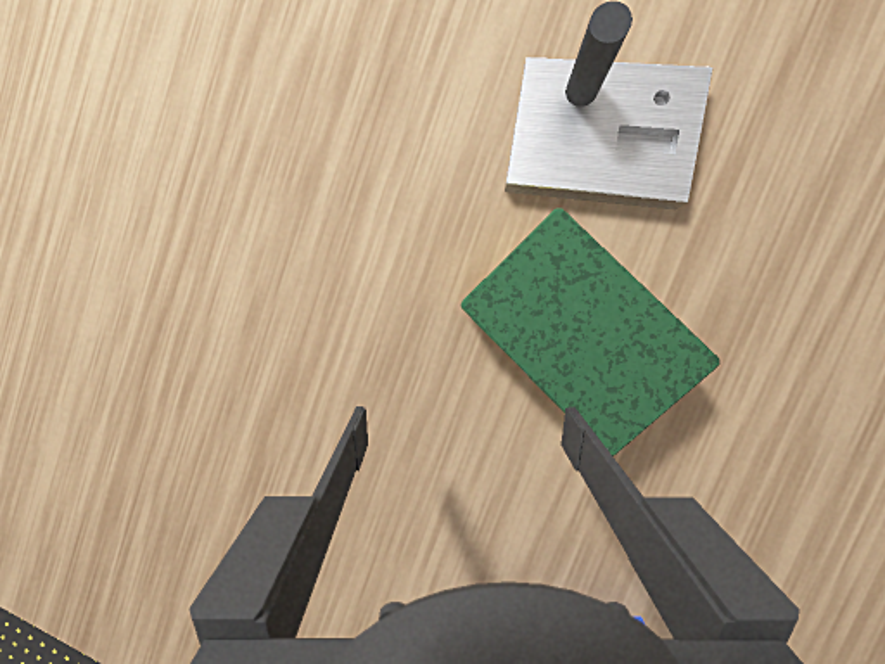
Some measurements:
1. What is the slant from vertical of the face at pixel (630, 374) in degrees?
90°
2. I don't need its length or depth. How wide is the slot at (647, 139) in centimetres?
1.2 cm
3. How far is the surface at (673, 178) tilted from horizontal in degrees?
0°
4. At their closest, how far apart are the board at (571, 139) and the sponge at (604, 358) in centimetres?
1.7 cm
